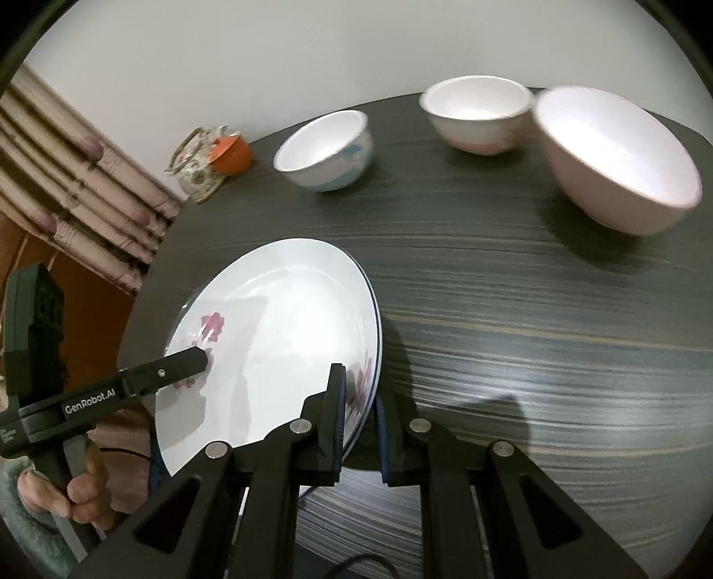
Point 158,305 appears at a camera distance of 40.3 cm.
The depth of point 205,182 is 45.8 cm.
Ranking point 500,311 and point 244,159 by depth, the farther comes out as point 244,159.
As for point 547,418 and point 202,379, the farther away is point 202,379.
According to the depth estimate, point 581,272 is 15.2 cm from the camera.
